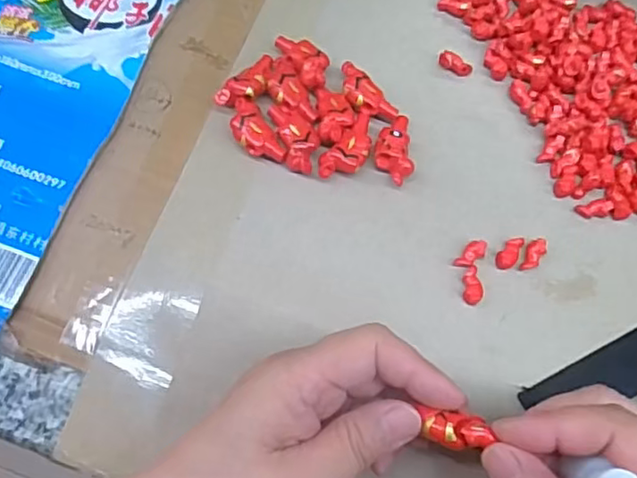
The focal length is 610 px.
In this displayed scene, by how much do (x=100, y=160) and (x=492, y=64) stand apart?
21.1 cm

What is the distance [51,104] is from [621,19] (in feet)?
1.024

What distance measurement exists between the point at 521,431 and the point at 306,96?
190 millimetres

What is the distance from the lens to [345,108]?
12.12 inches

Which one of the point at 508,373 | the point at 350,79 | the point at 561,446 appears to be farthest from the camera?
the point at 350,79

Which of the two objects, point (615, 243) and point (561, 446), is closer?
point (561, 446)

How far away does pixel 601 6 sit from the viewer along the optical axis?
34.5 centimetres

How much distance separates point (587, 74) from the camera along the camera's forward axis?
0.324 meters

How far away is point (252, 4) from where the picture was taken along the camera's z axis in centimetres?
34.4

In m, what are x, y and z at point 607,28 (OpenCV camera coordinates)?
(0.161, -0.117, 0.339)

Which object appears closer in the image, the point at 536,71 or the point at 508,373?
the point at 508,373

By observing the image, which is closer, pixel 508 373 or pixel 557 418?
pixel 557 418

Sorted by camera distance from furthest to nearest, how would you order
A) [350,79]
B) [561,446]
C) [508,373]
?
[350,79]
[508,373]
[561,446]

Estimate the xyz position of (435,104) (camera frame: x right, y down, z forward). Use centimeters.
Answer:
(6.2, -7.2, 32.6)

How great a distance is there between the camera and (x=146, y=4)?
0.338 m

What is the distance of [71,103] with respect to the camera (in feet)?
1.047

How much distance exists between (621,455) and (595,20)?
248 mm

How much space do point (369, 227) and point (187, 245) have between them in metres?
0.089

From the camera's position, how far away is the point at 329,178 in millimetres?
308

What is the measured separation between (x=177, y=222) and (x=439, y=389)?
152 mm

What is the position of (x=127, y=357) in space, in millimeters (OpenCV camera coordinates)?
(-87, 54, 281)

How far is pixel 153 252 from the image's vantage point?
11.67 inches

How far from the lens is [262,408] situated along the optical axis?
0.701ft
